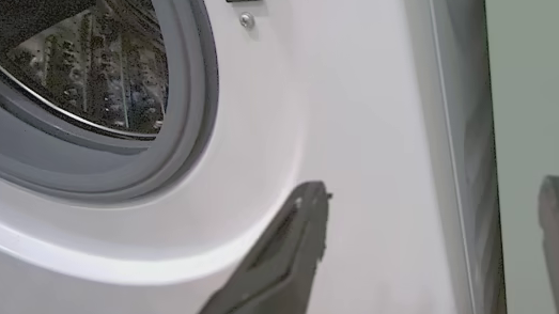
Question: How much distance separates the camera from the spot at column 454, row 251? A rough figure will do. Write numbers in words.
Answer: Thirty-six centimetres

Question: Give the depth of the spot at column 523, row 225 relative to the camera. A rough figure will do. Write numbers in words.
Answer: Thirty-two centimetres

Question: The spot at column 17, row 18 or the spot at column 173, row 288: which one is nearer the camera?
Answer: The spot at column 173, row 288

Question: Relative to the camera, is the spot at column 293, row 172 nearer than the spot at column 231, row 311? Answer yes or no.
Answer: No

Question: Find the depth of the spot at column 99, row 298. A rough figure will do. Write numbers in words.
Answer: Fifty-seven centimetres

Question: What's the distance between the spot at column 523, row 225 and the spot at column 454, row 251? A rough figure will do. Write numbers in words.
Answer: Six centimetres

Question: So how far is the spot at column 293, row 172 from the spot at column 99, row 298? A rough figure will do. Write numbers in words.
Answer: Twenty-nine centimetres

